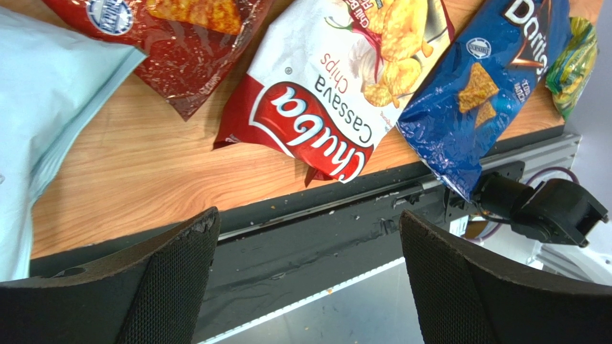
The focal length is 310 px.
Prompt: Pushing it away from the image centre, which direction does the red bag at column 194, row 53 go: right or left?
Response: Left.

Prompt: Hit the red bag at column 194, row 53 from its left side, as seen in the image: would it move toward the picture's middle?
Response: Yes.

